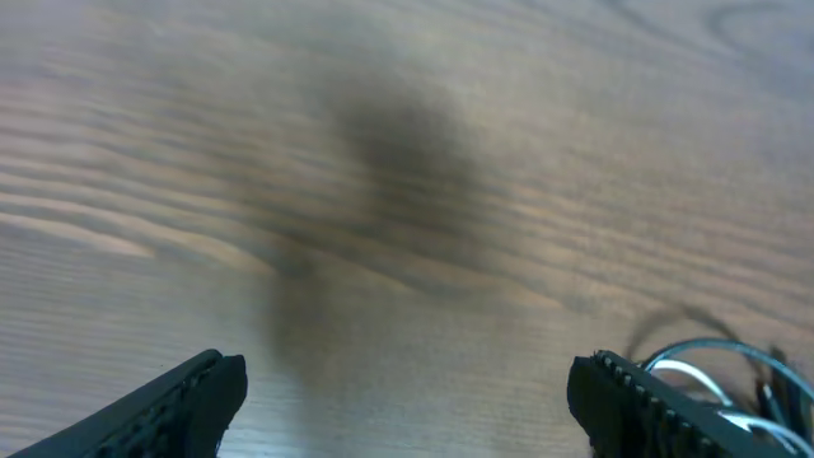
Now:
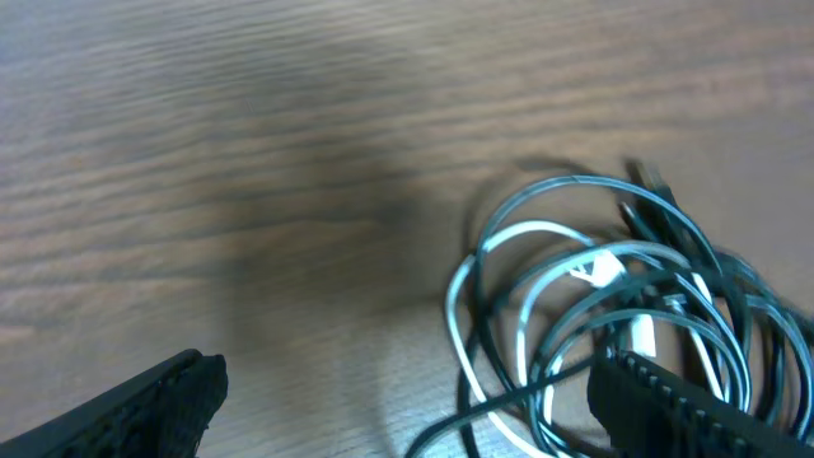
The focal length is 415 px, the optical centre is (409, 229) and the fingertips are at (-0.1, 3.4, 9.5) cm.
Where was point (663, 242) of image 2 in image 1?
[793, 432]
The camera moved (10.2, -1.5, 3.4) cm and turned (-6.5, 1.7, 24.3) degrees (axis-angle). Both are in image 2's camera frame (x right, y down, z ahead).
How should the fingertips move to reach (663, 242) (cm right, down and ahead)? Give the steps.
Same point in image 1: (793, 432)
Lens distortion: small
Corrected for the turn = (793, 432) rotated by (6.5, -1.7, -24.3) degrees = (799, 212)
Shift in x = 799 - 663 = 136 px
Pixels from centre = 799 - 409 = 390 px
Depth = (focal length × move right - pixels from centre × move ahead) / shift = (415 × 10.2 - 390 × 3.4) / 136 = (4233 - 1326) / 136 = 2907 / 136 = 21.4 cm
Right of the camera ≈ 13.3 cm
Down from the camera ≈ 0.7 cm
From the fingertips = (right, down, depth) - fingertips = (13.3, 0.7, 21.4) - (-0.1, 3.4, 9.5) = (13.4, -2.7, 11.9) cm
Between the fingers? no
